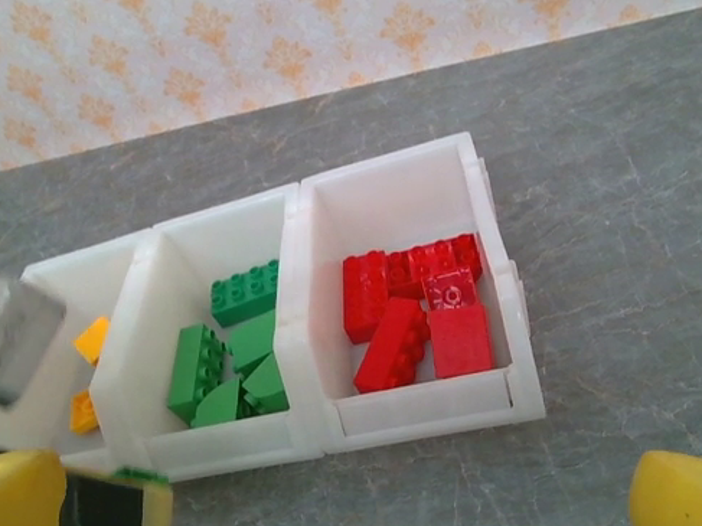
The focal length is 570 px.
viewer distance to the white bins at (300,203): 37.8 centimeters
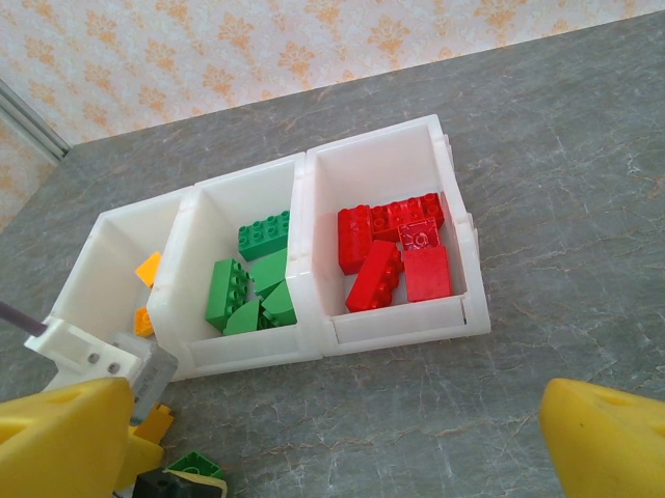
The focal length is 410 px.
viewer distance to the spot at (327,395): 30.8 centimeters
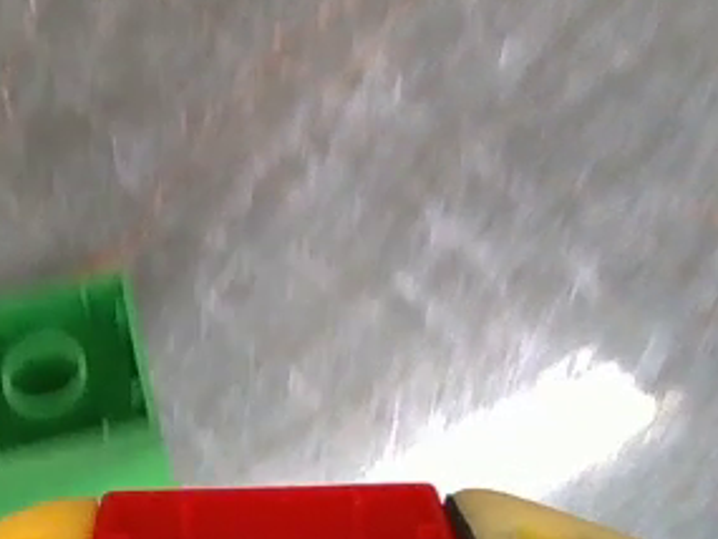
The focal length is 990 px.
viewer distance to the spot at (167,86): 17.3 centimeters
